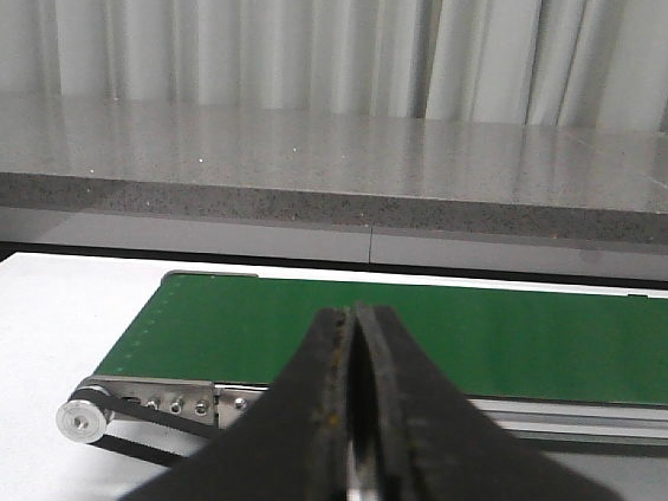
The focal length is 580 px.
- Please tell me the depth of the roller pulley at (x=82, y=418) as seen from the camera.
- I'd estimate 332 mm.
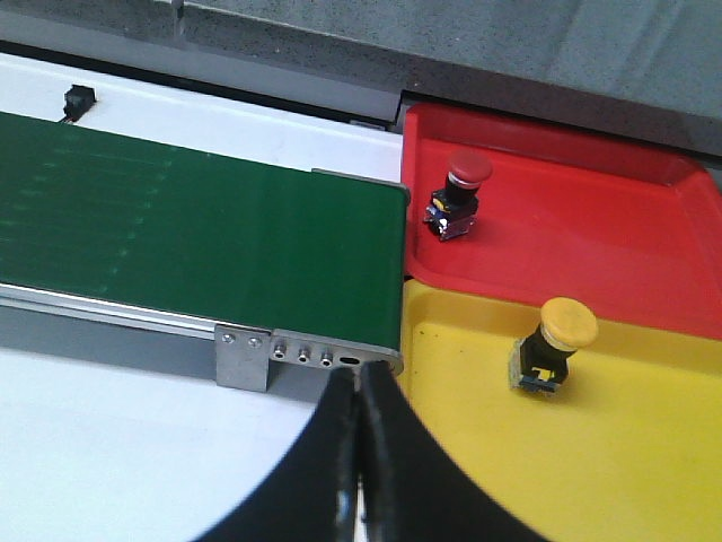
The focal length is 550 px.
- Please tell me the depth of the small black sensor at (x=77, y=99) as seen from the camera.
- I'd estimate 528 mm.
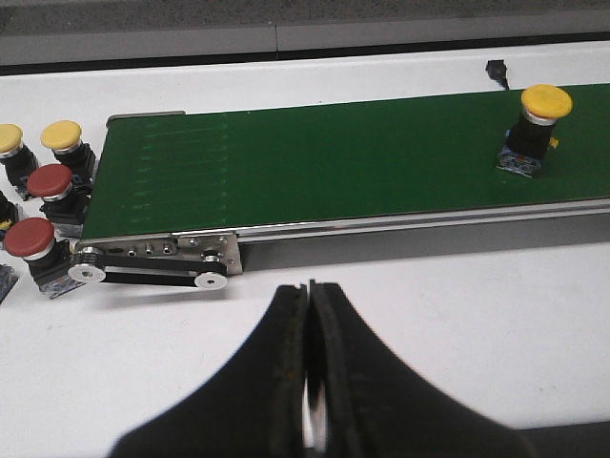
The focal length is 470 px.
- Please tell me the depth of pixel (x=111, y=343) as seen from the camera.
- I'd estimate 403 mm.
